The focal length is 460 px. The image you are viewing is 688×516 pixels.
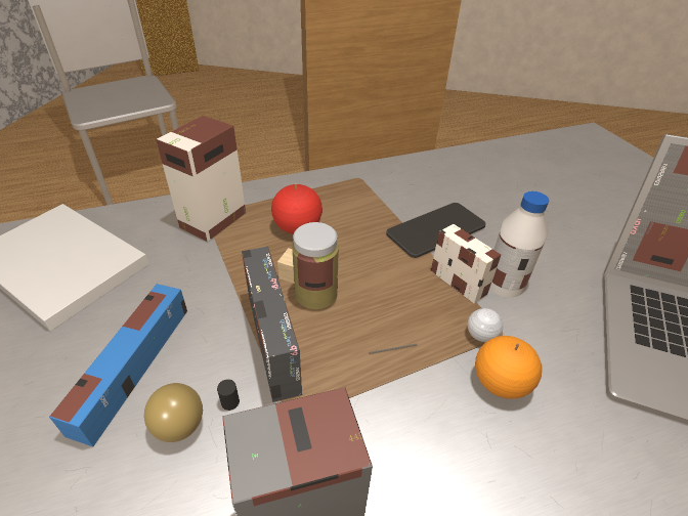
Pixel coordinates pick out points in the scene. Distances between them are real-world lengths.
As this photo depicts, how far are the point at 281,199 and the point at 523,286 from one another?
376 mm

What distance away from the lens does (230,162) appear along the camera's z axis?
2.322 feet

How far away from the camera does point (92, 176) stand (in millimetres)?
2371

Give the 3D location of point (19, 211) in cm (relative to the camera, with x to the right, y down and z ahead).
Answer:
(-157.4, -22.7, 212.8)

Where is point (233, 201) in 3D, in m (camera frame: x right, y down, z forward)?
(-0.185, -0.095, 0.750)

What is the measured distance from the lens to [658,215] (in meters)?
0.64

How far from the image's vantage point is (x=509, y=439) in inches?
19.94

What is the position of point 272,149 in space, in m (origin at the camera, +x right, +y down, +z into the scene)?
(-0.419, -0.624, 2.624)

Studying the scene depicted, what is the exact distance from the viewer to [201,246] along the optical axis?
28.58 inches

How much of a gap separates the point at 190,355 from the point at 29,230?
1.250 feet

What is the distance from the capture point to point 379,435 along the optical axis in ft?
1.65

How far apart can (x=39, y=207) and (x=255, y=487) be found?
2.38m

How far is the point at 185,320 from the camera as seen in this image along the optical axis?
0.61 metres

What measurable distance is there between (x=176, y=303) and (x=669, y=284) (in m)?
0.68

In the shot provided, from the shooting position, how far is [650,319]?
62.5 centimetres

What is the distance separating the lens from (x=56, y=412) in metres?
0.46

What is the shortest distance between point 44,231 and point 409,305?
0.58 metres

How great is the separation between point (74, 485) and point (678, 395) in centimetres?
66.0
